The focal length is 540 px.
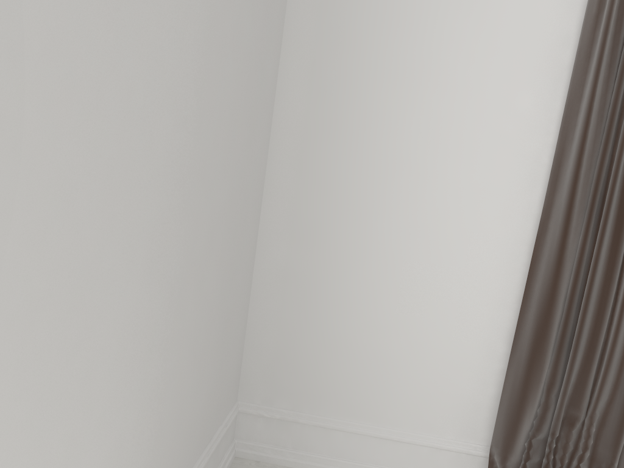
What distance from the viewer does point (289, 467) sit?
204 cm

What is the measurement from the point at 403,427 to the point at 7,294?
1664mm

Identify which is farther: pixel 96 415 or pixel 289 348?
pixel 289 348

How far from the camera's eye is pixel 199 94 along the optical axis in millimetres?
1183

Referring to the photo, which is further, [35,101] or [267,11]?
[267,11]

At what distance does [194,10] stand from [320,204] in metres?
0.99

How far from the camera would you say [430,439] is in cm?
199

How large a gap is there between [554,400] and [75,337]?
1.61 m

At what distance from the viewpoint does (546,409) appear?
5.99 ft

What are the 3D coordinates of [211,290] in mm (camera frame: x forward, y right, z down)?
(1501, -279, 157)

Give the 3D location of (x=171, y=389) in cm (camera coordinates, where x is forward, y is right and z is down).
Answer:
(128, -33, 37)

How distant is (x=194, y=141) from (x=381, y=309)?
1.06 m

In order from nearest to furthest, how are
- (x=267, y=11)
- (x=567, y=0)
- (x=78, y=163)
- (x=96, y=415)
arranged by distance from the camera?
(x=78, y=163) → (x=96, y=415) → (x=267, y=11) → (x=567, y=0)

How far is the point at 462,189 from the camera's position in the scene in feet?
6.27

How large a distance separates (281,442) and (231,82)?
53.5 inches

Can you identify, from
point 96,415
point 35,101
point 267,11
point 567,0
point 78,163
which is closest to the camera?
point 35,101

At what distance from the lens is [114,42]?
80 centimetres

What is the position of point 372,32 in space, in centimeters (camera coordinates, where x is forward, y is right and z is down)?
(190, 21, -71)

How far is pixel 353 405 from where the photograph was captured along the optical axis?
202cm

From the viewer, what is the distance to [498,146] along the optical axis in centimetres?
188

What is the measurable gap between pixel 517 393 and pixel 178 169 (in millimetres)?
1400

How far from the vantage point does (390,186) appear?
1.94 metres

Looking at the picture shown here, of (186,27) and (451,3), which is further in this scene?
(451,3)
